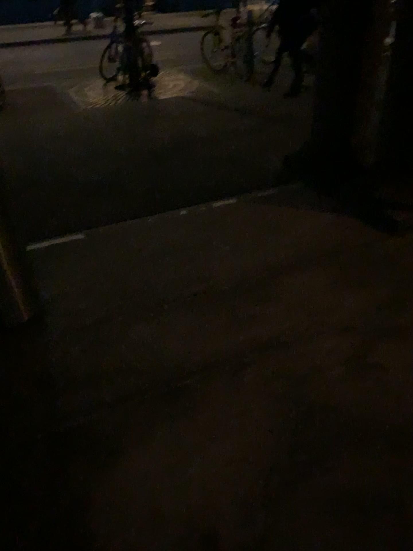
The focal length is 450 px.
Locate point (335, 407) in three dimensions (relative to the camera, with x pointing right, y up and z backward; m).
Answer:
(0.48, -0.51, -1.69)

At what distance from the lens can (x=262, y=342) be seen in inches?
78.4

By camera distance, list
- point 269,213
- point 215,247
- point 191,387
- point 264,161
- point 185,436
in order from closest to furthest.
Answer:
point 185,436 → point 191,387 → point 215,247 → point 269,213 → point 264,161

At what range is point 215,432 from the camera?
1.62 meters

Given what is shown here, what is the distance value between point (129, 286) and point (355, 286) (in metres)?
1.16

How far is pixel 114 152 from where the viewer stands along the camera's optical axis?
474 cm

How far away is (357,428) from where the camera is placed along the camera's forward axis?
1610mm

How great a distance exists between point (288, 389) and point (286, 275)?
768 mm

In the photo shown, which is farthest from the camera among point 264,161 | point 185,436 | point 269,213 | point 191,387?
point 264,161

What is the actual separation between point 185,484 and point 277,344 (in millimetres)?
738

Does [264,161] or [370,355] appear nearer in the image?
[370,355]

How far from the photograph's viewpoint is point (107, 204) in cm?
362

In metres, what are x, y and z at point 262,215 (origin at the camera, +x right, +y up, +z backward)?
(0.37, 0.36, -3.00)

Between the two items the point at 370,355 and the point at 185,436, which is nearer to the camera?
the point at 185,436

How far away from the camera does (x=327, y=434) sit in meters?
1.60

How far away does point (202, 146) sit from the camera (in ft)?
15.9

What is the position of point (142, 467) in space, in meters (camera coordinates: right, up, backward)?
(-0.21, -0.66, -1.52)

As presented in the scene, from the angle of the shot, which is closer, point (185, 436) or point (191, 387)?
point (185, 436)

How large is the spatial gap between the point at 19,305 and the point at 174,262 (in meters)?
0.86

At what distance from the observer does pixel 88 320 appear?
2.16m

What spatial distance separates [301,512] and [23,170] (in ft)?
13.1

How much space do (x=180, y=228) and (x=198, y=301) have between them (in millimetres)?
782

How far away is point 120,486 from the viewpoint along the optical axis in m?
1.46
